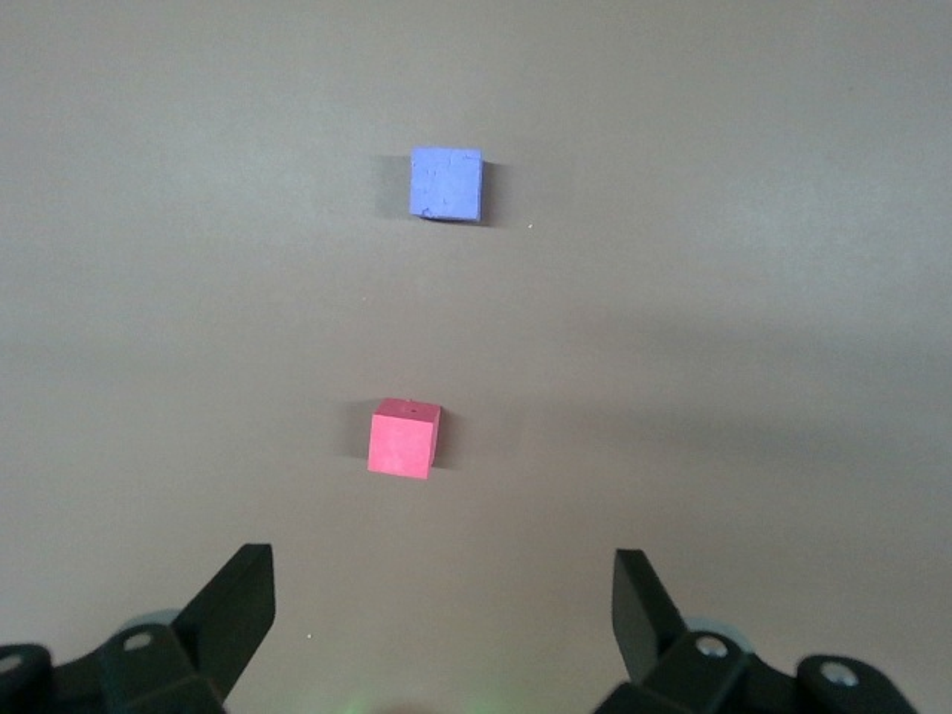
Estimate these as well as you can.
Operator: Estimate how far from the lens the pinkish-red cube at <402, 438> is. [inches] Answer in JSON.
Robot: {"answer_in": 22.0}
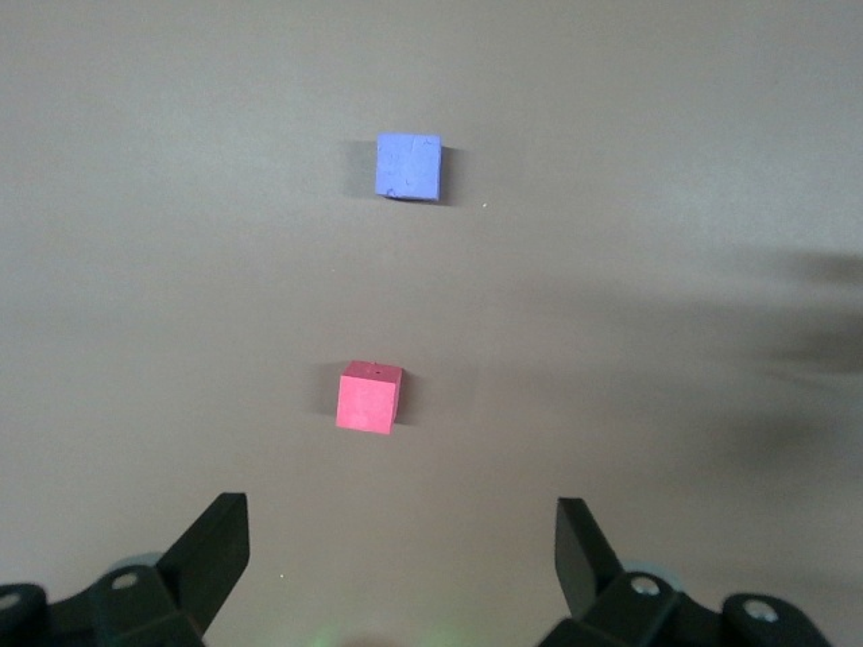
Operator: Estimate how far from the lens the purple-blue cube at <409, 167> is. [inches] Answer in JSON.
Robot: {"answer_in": 20.0}
